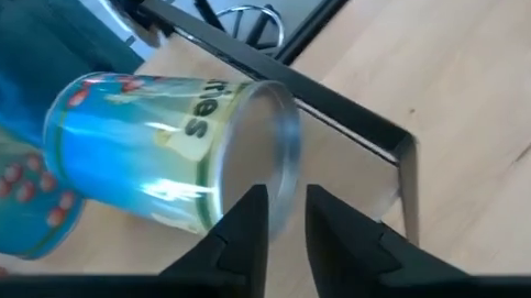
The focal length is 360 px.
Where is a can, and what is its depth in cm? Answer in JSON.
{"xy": [163, 143], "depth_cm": 12.0}
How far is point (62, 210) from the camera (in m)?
0.193
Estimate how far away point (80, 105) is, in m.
0.141
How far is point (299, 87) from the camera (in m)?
0.140
